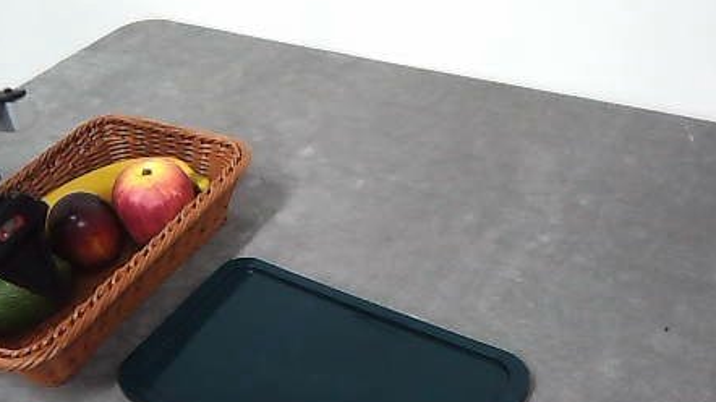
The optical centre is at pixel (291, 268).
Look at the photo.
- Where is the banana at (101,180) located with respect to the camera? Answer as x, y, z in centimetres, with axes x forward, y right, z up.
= 65.2, -17.0, 7.8
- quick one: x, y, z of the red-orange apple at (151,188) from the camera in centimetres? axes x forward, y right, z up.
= 60.0, -11.5, 6.6
